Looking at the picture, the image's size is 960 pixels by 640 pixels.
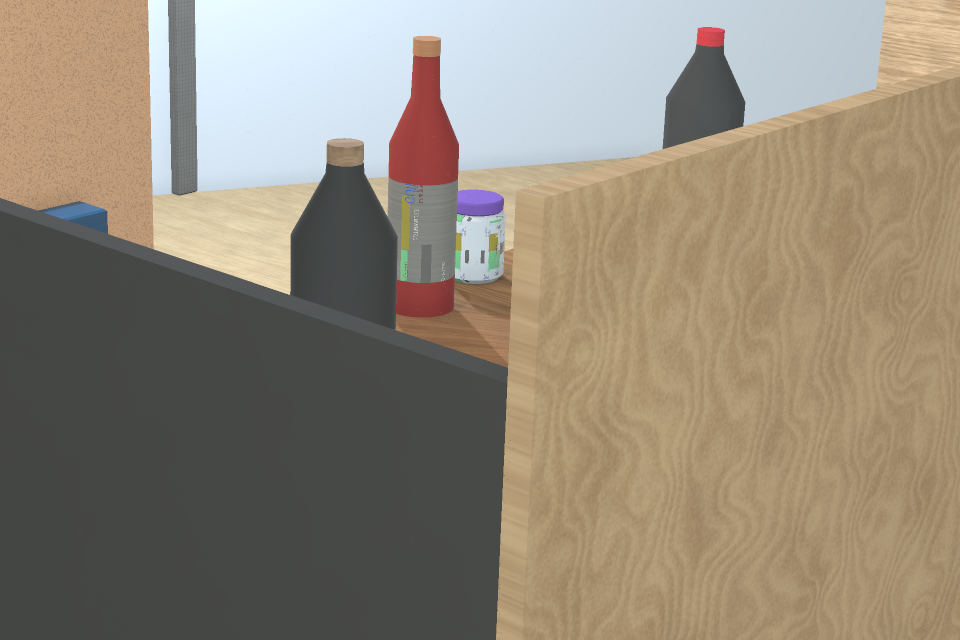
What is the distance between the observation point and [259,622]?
4.146 ft

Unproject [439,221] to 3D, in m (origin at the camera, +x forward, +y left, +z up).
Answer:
(1.992, 0.044, 0.106)

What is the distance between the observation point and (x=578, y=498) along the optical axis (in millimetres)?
1111

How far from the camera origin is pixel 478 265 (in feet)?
7.011

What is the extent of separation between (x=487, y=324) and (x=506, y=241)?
244.4 cm

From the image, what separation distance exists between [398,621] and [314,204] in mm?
436

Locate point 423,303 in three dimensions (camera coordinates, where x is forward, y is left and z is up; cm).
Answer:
(201.8, 6.2, 1.8)

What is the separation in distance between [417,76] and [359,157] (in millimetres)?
494

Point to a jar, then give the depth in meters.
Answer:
(479, 236), 2.125 meters

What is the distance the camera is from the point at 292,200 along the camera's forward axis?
4716mm

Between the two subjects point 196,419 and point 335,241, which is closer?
point 196,419

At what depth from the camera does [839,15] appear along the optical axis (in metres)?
5.408

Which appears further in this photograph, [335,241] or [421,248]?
[421,248]

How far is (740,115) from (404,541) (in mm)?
1017

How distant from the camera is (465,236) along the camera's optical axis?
6.977 ft

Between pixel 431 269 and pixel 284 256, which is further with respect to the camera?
pixel 284 256

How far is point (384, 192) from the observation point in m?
4.820

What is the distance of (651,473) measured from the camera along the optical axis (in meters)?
1.169
